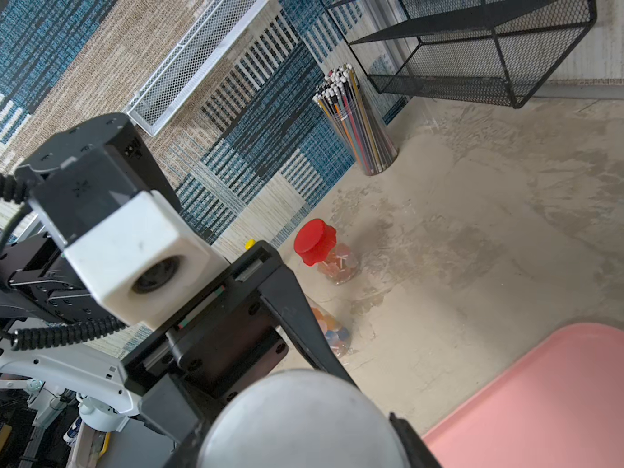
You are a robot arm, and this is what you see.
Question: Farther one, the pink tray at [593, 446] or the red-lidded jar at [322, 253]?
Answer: The red-lidded jar.

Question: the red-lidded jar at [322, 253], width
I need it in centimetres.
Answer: Around 5.8 centimetres.

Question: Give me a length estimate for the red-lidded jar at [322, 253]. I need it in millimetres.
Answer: Around 116 millimetres.

